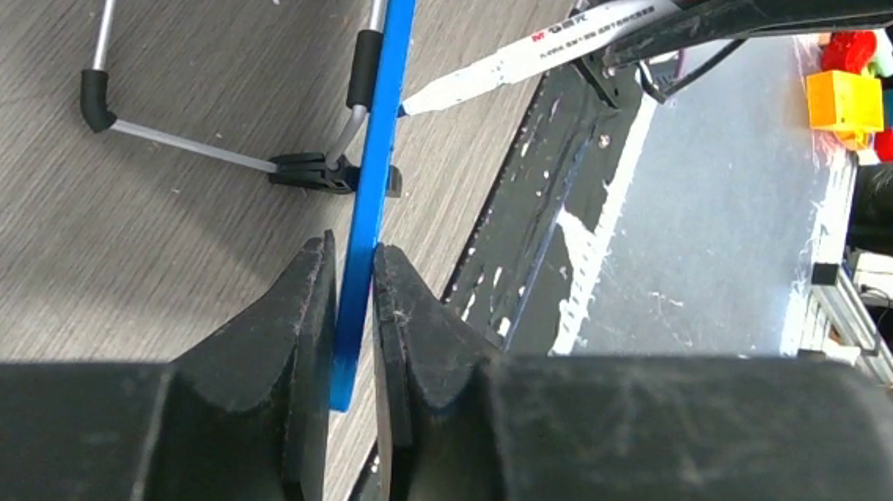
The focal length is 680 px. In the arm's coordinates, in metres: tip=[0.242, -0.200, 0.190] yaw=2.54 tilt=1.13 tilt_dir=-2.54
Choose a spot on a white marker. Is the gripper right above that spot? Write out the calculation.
White marker: at (580, 35)
Going straight down, the gripper lands at: (99, 258)
Error right in the picture: about 0.058 m
Error up in the picture: about 0.057 m
Picture right, in the arm's axes = (cos(yaw), sin(yaw)) = (cos(2.54), sin(2.54)) = (-0.824, 0.566)
Picture up, in the arm's axes = (-sin(yaw), cos(yaw)) = (-0.566, -0.824)
Move = error right * picture right + error up * picture up = 0.058 * (-0.824, 0.566) + 0.057 * (-0.566, -0.824) = (-0.080, -0.014) m
Goal = tip + move = (0.242, -0.200) + (-0.080, -0.014) = (0.162, -0.214) m
Length of the move = sqrt((-0.080)^2 + (-0.014)^2) = 0.081 m
Lined up (within 0.02 m)? 0.081 >= 0.02, so no
